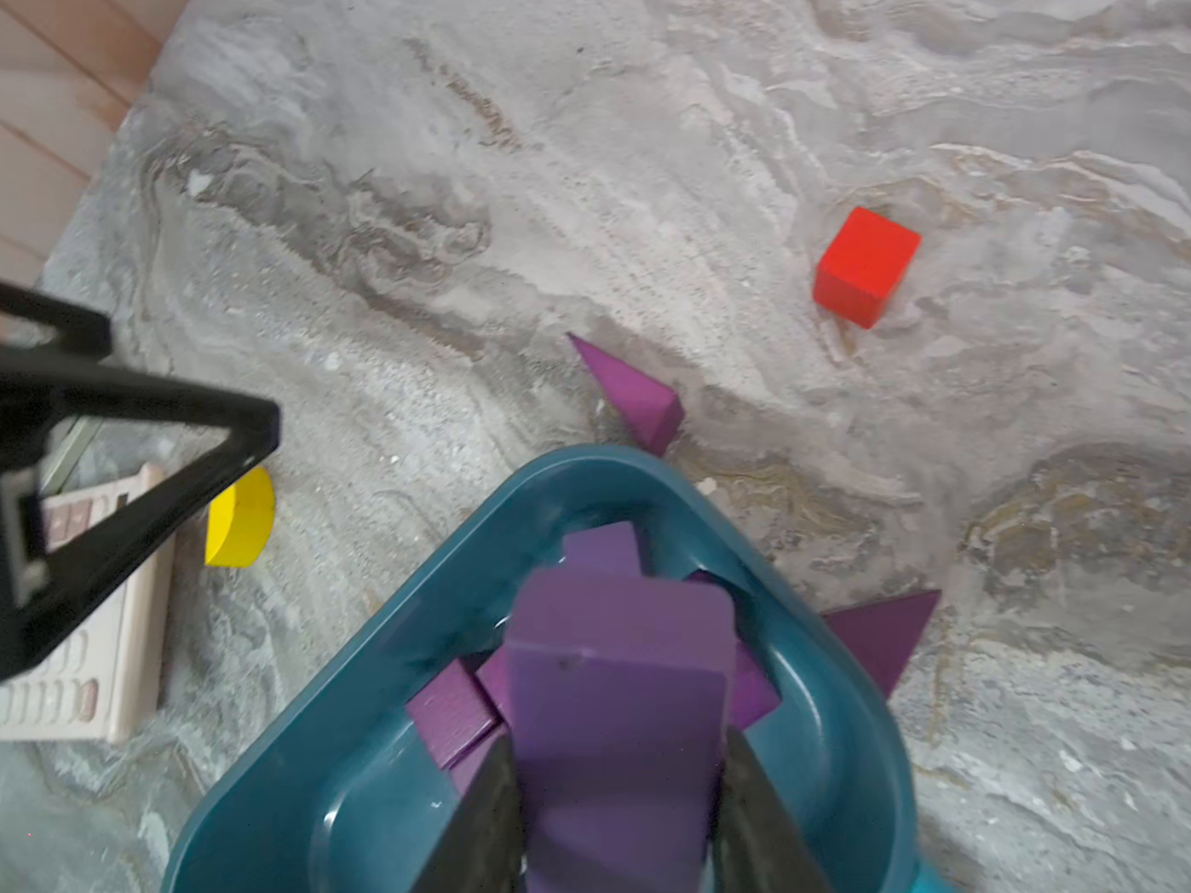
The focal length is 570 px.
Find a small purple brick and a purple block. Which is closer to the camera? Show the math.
Small purple brick: at (453, 713), depth ≈ 23.1 cm
Purple block: at (618, 646), depth ≈ 7.4 cm
Comparison: 7.4 < 23.1
Closer to the camera: purple block
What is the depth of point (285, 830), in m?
0.25
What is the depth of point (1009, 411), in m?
0.23
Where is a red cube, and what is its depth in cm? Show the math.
Location: (868, 256)
Edges: (828, 248), (897, 284)
Apparent span = √((897 − 828)² + (284 − 248)²) = 78 px
Physical span ≈ 3.0 cm
Depth = focal length × physical span ÷ apparent span = 570 × 3.0 ÷ 78 = 21.9 cm
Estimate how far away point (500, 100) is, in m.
0.34
